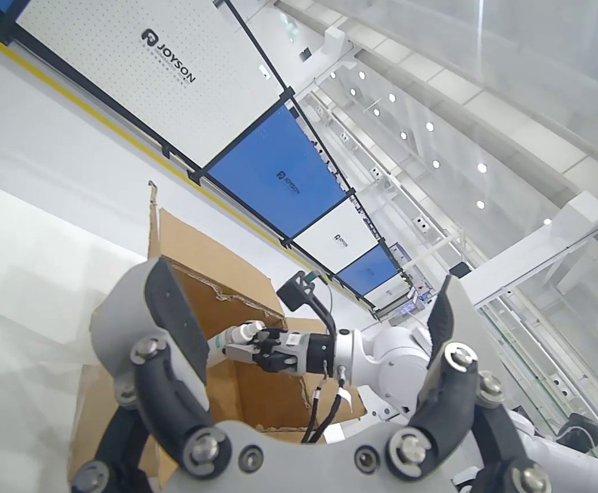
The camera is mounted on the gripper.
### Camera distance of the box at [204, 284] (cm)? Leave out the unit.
45.6

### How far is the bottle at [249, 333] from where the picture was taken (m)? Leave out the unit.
0.398

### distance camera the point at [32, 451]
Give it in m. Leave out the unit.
0.268

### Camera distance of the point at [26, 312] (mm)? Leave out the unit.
353

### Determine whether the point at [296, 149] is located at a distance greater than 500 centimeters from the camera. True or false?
False

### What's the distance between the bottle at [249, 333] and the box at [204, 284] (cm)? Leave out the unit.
12.1

